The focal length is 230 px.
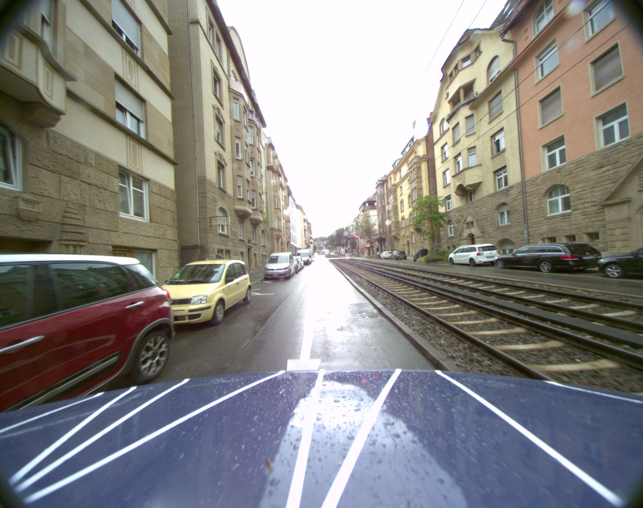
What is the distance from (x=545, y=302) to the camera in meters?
6.79

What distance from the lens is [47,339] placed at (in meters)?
1.89

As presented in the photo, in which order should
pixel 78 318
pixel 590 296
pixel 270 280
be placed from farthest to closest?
pixel 270 280 > pixel 590 296 > pixel 78 318

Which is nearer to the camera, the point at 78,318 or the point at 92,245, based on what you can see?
the point at 78,318

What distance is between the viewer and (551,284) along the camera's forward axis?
9.29m

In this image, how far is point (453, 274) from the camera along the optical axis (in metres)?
13.0

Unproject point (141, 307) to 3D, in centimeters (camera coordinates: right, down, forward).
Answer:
(-235, 66, 292)

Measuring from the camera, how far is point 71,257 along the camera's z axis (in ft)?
19.8

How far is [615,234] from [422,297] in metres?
12.9

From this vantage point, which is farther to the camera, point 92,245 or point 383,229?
point 383,229

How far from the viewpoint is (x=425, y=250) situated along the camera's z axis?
112 ft

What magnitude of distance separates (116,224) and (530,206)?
2497cm

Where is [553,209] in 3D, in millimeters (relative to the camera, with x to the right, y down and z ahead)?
(16602, -3351, 16238)

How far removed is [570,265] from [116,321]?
16169mm

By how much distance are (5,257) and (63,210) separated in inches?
76.8

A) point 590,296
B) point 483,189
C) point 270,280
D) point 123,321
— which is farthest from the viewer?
point 483,189

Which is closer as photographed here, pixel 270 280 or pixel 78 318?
pixel 78 318

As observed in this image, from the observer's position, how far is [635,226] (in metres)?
11.6

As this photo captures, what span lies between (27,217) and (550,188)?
2537 centimetres

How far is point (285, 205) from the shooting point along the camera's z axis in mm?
44211

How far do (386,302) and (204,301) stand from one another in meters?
5.53

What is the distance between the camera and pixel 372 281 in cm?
1324

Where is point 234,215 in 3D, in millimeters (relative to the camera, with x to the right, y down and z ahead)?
(-7033, -3284, 17910)
